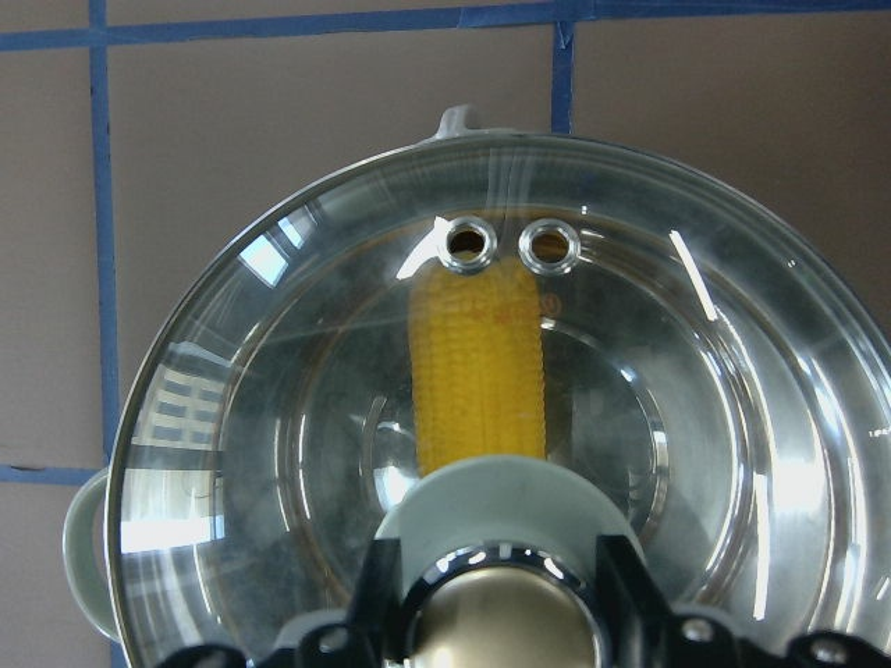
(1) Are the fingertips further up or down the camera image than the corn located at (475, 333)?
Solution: down
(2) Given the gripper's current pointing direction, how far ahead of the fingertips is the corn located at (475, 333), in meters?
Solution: around 0.069 meters
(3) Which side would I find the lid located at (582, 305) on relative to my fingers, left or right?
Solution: right
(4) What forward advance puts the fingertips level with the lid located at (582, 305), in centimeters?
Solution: around 8.6 centimeters
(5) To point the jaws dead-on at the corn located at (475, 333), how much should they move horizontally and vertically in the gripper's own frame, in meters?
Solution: 0.003 meters to the left, 0.053 meters up
